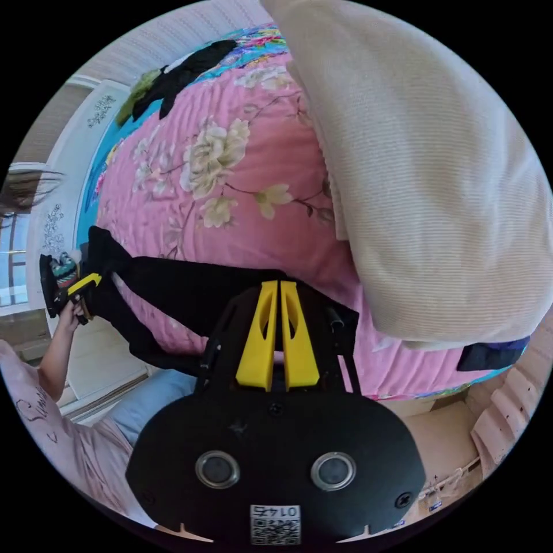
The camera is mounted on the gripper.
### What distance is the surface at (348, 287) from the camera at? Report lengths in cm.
18.1

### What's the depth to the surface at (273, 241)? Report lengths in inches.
7.8

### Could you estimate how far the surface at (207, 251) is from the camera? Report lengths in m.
0.230

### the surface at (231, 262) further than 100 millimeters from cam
Yes

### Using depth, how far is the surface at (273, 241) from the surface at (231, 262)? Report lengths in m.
0.067

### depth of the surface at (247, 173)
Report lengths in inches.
7.9

